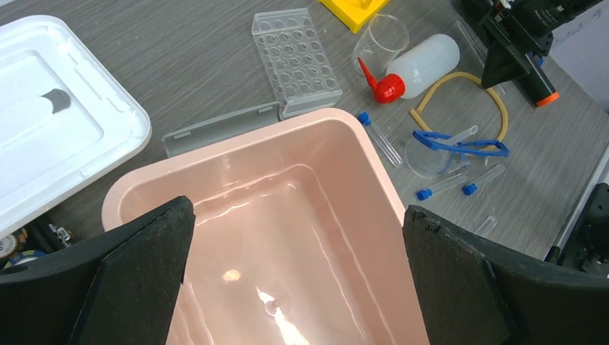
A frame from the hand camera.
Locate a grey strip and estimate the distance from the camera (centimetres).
(221, 129), 29 cm

